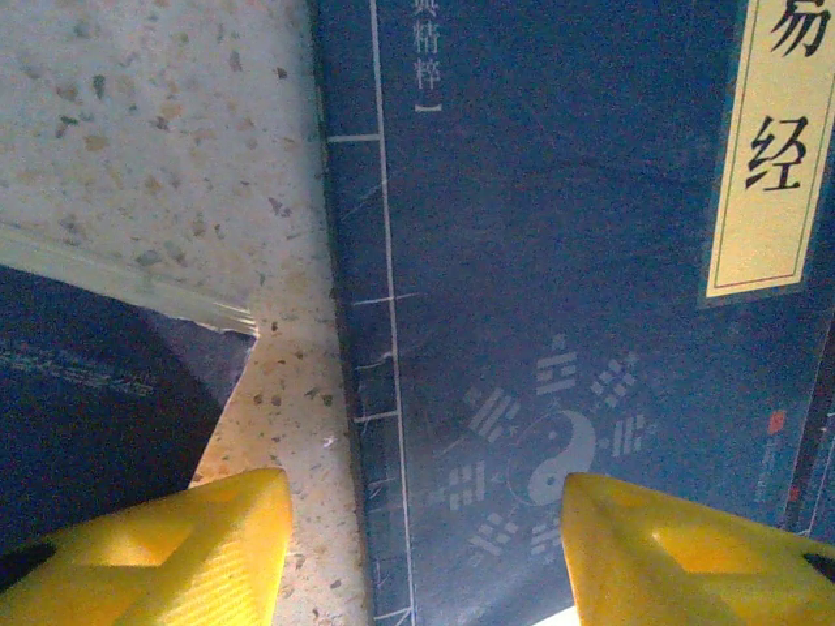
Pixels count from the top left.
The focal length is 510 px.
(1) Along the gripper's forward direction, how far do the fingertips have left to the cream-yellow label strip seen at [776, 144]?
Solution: About 5.0 cm.
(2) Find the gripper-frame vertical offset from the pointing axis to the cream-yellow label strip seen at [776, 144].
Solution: 5.6 cm up.
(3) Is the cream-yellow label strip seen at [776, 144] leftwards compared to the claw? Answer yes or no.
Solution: No.
